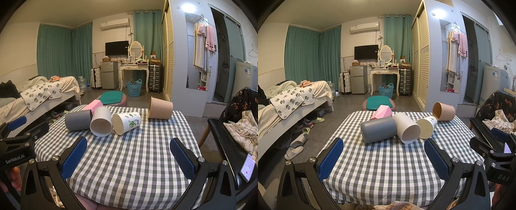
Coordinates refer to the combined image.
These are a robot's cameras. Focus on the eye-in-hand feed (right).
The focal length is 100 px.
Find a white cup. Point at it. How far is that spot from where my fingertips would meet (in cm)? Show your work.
Where the fingertips would meet: pixel (383, 136), depth ≈ 13.1 cm
White cup: pixel (407, 130), depth ≈ 27.5 cm
Ahead = object depth − fingertip depth = 27.5 − 13.1 = 14.4 cm
Right of the fingertips ≈ 6.9 cm
Down from the fingertips ≈ 2.1 cm
Straight-line distance = √(ahead² + right² + down²) = √(14.4² + 6.9² + 2.1²) = 16.1 cm
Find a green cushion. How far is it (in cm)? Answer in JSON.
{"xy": [380, 102], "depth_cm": 78.1}
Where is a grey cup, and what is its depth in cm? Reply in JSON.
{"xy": [378, 131], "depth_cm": 28.7}
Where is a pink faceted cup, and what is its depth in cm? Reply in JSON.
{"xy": [381, 112], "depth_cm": 39.0}
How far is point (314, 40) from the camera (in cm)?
217.1
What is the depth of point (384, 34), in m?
2.259
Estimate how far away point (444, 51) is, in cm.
106.1
